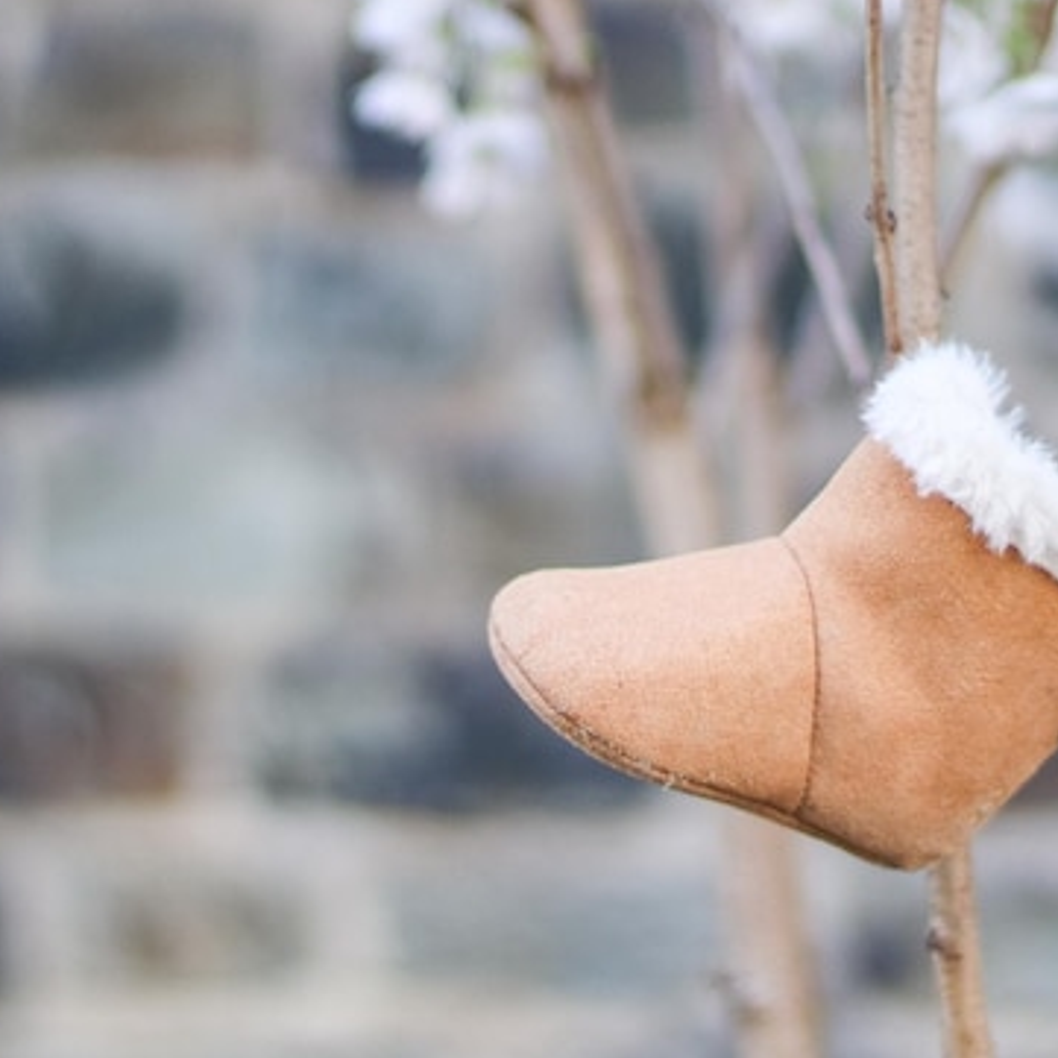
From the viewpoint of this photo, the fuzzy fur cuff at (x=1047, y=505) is 0.476 meters away.
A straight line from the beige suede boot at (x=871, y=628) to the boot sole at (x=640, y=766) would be 0.045 meters long.
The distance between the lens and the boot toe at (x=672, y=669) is 0.483 meters.
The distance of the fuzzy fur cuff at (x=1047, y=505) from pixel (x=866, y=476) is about 0.034 meters.
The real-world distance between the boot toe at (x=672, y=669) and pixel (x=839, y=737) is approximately 0.031 meters.
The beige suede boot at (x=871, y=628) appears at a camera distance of 0.492 meters.
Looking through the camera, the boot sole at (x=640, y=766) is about 0.486 meters away.
